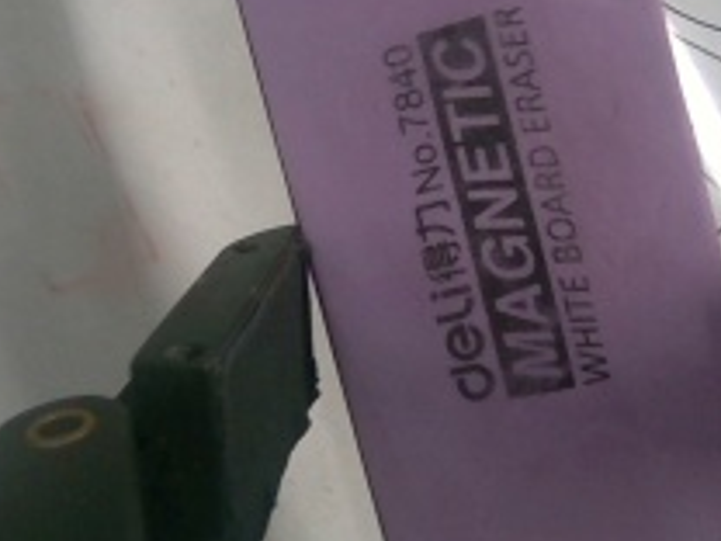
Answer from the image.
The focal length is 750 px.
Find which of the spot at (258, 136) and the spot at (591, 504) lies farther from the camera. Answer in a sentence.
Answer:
Between the spot at (591, 504) and the spot at (258, 136), the one that lies farther from the camera is the spot at (258, 136).
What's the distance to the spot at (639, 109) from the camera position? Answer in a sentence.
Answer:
The camera sees the spot at (639, 109) at a depth of 0.081 m.
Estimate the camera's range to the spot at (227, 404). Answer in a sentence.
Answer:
The z-distance from the camera to the spot at (227, 404) is 0.070 m.
